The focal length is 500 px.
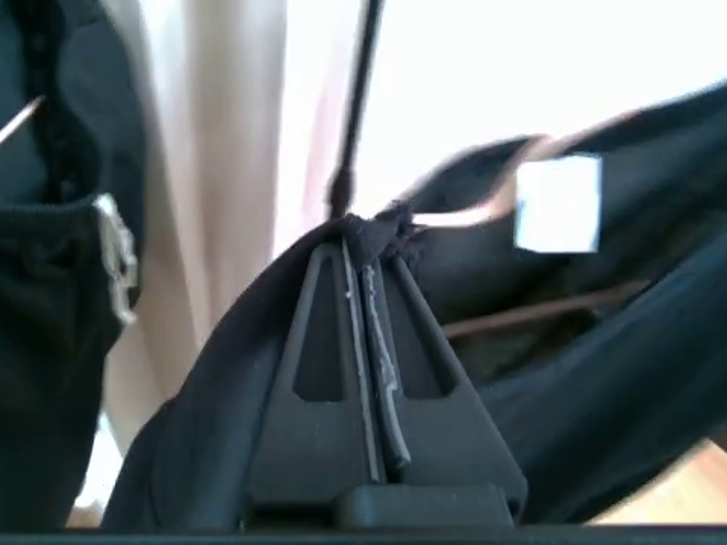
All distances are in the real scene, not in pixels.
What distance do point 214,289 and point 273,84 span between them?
0.40 m

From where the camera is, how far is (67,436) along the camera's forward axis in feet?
1.43

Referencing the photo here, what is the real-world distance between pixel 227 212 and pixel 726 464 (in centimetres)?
146.9

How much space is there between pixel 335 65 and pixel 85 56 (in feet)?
1.27

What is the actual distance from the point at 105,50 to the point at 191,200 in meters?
0.31

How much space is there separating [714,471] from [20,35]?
171.0 cm

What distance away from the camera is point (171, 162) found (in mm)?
619

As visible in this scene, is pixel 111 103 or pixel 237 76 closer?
pixel 111 103

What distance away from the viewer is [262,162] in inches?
28.25

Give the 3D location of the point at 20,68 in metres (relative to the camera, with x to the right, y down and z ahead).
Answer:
(-0.244, -0.145, 0.325)

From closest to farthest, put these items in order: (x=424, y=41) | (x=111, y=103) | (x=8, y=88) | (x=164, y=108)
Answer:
(x=8, y=88)
(x=111, y=103)
(x=164, y=108)
(x=424, y=41)

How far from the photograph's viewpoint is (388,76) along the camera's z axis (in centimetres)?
79.4

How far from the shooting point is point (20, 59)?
1.066 ft

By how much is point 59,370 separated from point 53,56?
244 mm

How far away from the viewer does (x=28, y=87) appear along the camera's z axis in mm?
330

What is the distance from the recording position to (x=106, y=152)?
33.6cm

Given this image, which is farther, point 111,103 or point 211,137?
point 211,137

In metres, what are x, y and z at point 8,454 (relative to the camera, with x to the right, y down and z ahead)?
(-0.279, 0.144, 0.358)

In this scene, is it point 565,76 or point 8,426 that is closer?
point 8,426

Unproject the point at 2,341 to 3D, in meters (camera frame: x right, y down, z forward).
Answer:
(-0.242, 0.046, 0.304)

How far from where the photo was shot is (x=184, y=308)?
0.83 meters

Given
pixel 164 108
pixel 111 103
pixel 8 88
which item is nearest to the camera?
pixel 8 88

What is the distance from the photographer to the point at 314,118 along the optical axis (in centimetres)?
75.9
